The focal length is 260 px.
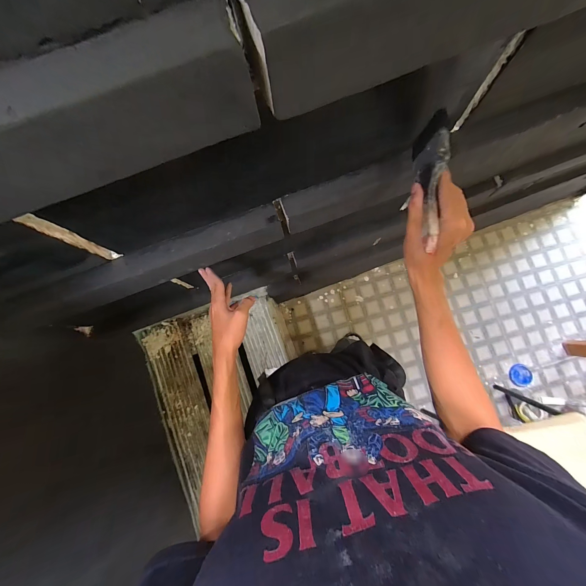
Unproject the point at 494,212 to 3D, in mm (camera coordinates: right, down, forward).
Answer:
(1199, -480, 1563)

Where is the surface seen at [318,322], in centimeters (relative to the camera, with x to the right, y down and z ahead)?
(14.7, 16.5, 148.4)

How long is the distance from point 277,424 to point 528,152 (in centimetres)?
82.0

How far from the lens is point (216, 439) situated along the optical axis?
39.4 cm

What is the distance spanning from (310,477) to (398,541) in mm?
84

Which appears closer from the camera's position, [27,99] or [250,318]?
[27,99]

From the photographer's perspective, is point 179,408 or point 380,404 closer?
point 380,404

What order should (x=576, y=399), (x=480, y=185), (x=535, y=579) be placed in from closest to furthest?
1. (x=535, y=579)
2. (x=480, y=185)
3. (x=576, y=399)

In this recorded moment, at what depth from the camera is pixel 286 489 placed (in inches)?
9.10

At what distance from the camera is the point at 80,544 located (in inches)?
20.04

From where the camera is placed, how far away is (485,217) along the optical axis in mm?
1576

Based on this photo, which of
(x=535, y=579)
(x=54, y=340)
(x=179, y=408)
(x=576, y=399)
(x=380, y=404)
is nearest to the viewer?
(x=535, y=579)

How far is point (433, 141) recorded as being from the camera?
356 millimetres

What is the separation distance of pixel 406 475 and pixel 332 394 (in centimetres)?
15.5

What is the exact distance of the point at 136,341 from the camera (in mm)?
909

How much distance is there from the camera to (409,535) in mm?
173

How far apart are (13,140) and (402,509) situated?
384 millimetres

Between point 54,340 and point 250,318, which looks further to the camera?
point 250,318

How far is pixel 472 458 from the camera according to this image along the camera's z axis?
0.777ft

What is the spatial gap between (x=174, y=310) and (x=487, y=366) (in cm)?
162.4

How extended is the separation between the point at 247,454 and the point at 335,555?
216mm

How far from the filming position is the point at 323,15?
182mm

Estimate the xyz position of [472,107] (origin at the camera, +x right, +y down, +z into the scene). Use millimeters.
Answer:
(280, -290, 410)
